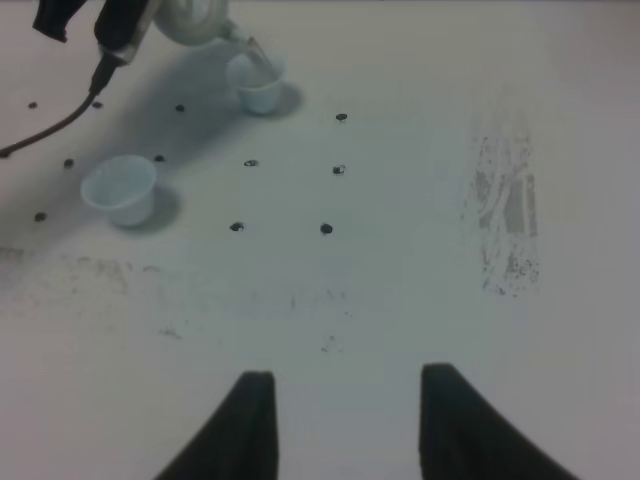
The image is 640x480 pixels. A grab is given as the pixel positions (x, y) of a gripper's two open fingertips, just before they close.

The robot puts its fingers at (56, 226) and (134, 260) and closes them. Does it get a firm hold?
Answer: No

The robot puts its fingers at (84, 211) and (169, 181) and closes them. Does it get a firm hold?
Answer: Yes

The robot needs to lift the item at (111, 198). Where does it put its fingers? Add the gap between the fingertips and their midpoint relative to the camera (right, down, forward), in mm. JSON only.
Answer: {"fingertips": [[82, 226], [176, 186]], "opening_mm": 79, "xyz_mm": [-152, -30, 488]}

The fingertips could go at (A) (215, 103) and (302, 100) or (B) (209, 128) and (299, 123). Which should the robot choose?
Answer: A

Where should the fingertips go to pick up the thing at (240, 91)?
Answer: [[221, 103], [302, 88]]

